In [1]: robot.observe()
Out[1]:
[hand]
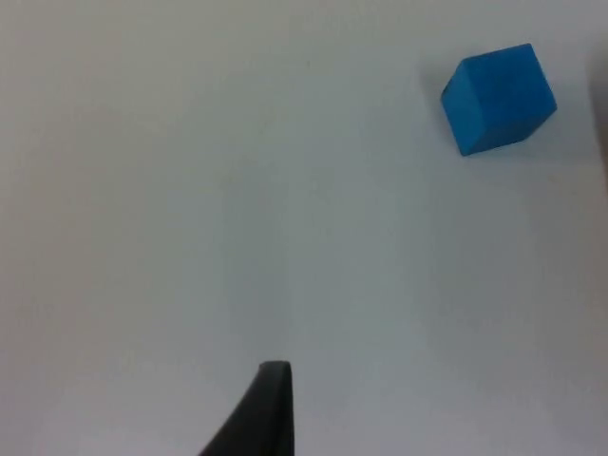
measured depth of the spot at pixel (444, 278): 389 mm.
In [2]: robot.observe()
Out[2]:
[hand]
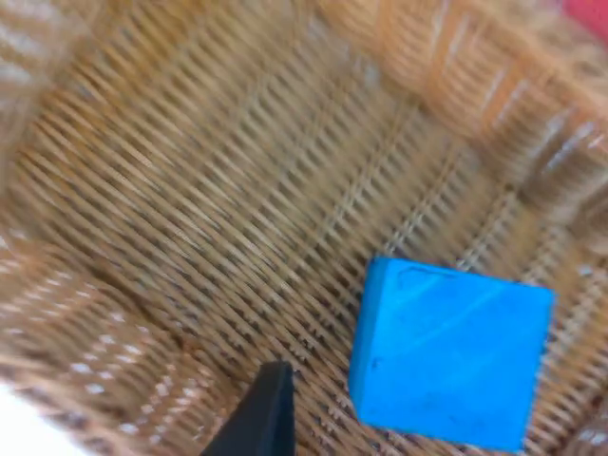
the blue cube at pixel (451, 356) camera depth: 170 mm.
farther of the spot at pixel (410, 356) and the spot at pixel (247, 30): The spot at pixel (247, 30).
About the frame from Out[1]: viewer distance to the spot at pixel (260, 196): 398 mm.
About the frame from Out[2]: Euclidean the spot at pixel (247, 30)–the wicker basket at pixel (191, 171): 57 mm.
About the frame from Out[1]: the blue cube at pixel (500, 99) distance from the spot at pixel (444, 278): 121 mm.
